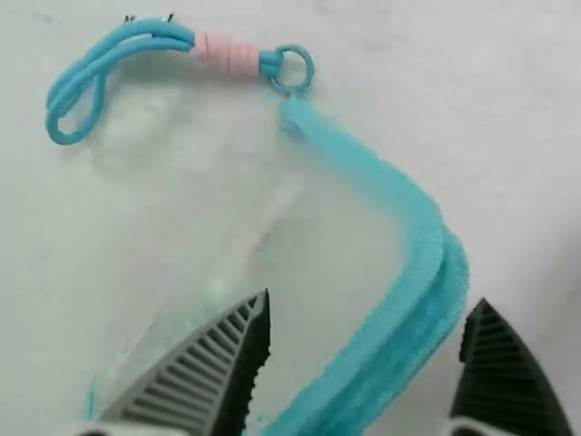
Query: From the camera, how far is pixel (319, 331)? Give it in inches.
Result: 9.1 inches.
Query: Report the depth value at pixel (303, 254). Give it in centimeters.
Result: 21.4 centimeters.
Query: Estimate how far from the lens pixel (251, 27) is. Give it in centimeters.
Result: 17.5 centimeters.
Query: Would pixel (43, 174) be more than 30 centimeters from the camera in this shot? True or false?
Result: False.
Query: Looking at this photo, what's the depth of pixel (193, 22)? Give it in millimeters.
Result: 176 millimeters.
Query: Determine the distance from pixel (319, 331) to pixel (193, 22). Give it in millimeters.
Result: 168 millimeters.
